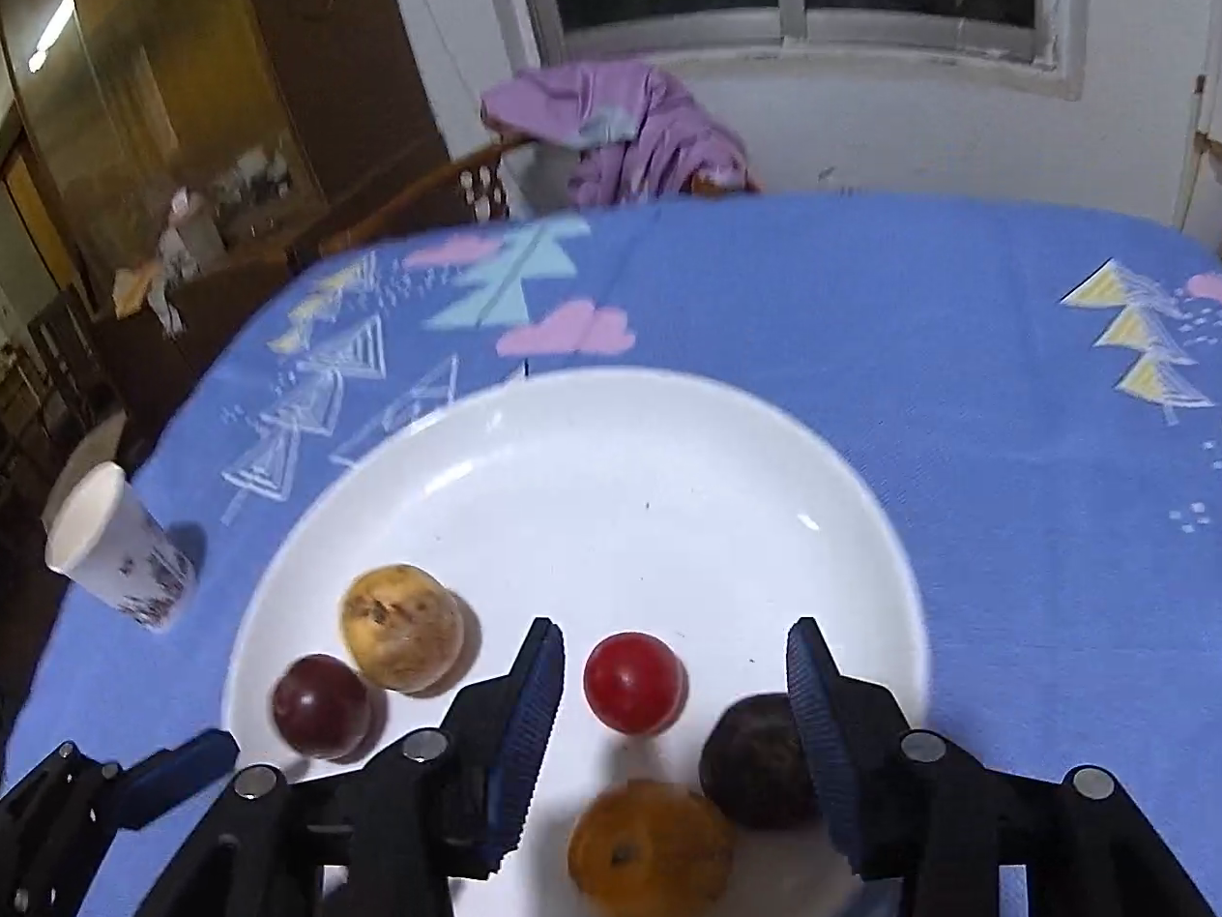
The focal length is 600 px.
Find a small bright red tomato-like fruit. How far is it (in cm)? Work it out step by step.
Position in the image: (633, 682)
Edge pixels: (583, 684), (688, 684)
Span in the image = 688 - 583 = 105 px
Real span ≈ 3.2 cm
Depth = focal length · real span / span in the image = 600 · 3.2 / 105 = 18.3 cm
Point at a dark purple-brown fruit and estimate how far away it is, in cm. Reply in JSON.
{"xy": [757, 762], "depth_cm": 14.7}
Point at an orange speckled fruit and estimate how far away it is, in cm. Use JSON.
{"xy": [651, 851], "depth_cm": 12.4}
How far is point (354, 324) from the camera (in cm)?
40.3
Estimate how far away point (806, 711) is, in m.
0.10
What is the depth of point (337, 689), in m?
0.17
